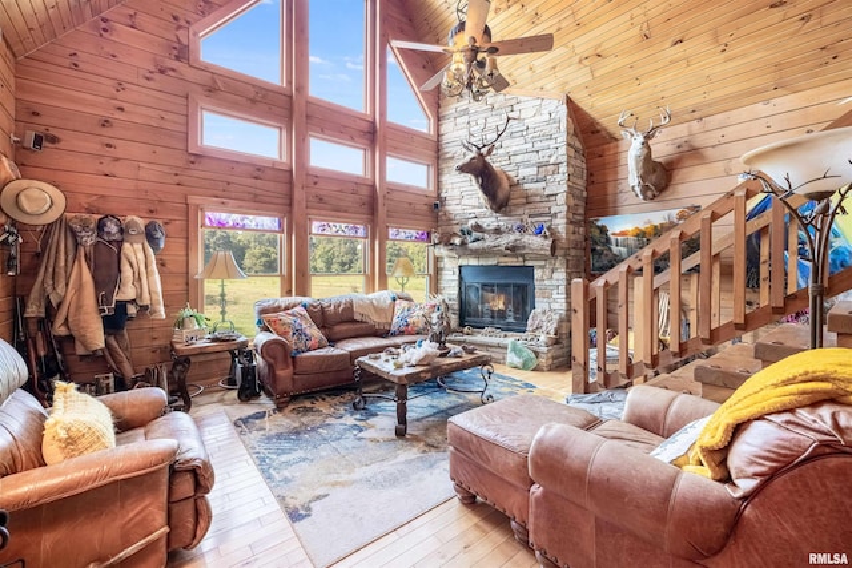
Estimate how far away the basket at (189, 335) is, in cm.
367.3
